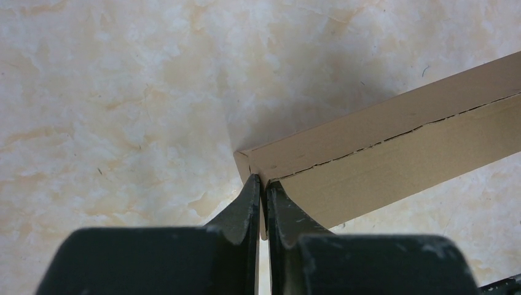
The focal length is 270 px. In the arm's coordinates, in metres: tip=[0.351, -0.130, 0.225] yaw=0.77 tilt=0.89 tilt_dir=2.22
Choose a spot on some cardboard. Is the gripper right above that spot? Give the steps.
Cardboard: pixel (351, 165)
Where the gripper would land: (241, 164)
Error right in the picture: about 0.063 m
Error up in the picture: about 0.007 m
Picture right, in the arm's axes = (cos(yaw), sin(yaw)) = (cos(0.77), sin(0.77)) = (0.718, 0.696)
Picture up, in the arm's axes = (-sin(yaw), cos(yaw)) = (-0.696, 0.718)
Move = error right * picture right + error up * picture up = 0.063 * (0.718, 0.696) + 0.007 * (-0.696, 0.718) = (0.040, 0.049) m
Target = tip + move = (0.351, -0.130) + (0.040, 0.049) = (0.391, -0.081) m
Length of the move = sqrt(0.040^2 + 0.049^2) = 0.063 m
Lined up (within 0.02 m)? 0.063 >= 0.02, so no
